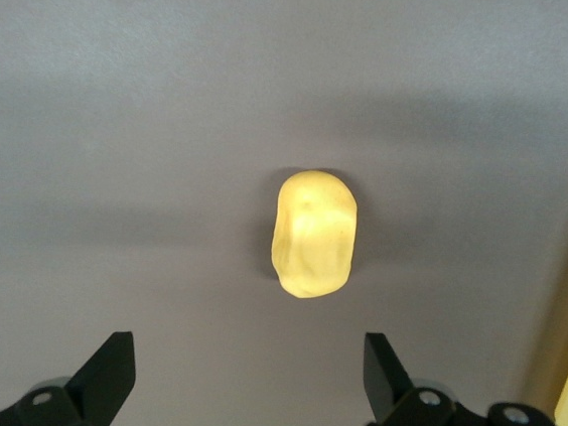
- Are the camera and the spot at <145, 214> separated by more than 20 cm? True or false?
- True.
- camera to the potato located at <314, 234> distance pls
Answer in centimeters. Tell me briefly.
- About 24.8 cm.
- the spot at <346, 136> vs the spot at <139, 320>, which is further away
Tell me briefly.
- My answer is the spot at <139, 320>.
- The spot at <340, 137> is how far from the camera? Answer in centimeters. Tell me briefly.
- Around 26.4 cm.
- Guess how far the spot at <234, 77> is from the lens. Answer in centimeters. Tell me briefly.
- 25.3 cm, roughly.
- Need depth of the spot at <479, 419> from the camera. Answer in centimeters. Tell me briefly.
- Looks like 10.4 cm.
